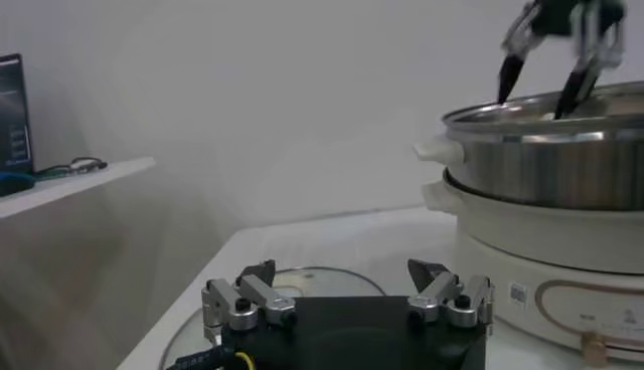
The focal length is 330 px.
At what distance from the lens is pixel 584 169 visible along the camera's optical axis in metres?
0.25

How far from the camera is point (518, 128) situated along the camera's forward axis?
27.6cm

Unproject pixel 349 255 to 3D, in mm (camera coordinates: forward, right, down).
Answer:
(574, 42, 117)

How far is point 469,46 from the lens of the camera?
0.65 meters

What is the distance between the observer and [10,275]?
2.924ft

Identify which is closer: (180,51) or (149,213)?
(180,51)

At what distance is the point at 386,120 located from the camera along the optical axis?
2.306 feet

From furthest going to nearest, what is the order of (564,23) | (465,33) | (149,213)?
(149,213) > (465,33) > (564,23)

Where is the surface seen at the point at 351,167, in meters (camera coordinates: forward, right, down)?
(0.737, 0.059, -0.046)

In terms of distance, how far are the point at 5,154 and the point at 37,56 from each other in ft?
0.75

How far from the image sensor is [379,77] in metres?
0.68

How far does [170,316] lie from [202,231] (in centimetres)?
34.9

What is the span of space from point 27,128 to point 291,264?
25.73 inches

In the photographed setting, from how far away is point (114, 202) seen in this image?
81.2cm

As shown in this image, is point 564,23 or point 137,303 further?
point 137,303

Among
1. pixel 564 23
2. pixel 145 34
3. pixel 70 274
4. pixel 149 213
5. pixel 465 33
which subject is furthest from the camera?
pixel 70 274

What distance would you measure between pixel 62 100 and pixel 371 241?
0.77 m

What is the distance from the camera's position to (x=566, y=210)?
263 millimetres

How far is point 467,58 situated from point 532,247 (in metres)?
0.48

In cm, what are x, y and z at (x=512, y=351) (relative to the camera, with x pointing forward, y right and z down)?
(32.1, 18.4, 16.0)

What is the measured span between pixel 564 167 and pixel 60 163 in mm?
992

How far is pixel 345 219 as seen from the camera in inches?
29.12

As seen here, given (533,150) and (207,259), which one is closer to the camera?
(533,150)
